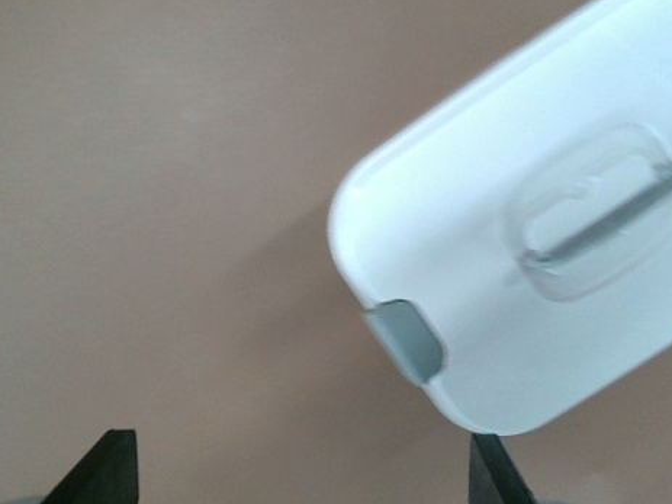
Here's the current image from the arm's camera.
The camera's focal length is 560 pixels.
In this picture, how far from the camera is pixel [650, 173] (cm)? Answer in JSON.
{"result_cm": 37.8}
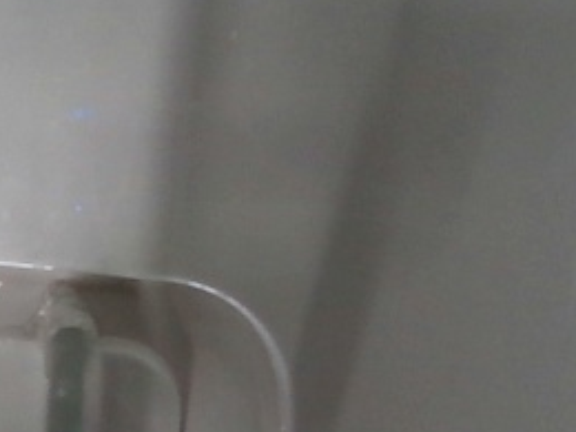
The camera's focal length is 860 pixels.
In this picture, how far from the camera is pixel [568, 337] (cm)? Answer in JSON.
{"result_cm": 18.8}
